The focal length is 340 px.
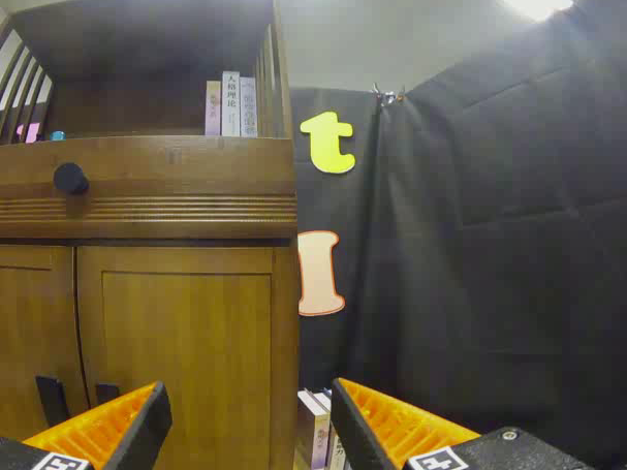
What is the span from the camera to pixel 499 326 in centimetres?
69.3

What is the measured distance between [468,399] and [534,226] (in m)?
0.504

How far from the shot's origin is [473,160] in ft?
2.697

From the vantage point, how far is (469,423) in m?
0.663

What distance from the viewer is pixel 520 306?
25.98 inches

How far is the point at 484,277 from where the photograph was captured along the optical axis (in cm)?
75.9

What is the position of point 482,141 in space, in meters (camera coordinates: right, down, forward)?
(0.480, -0.287, 0.799)

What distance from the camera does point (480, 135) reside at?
80.6cm

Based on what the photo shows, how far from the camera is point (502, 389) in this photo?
628 mm

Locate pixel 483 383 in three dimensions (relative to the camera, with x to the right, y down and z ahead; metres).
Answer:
(0.450, 0.410, 0.677)

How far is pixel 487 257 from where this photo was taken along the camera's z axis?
2.508ft

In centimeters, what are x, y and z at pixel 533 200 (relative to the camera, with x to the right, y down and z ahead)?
(53.9, -9.2, 66.9)

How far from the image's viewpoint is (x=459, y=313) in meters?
0.797
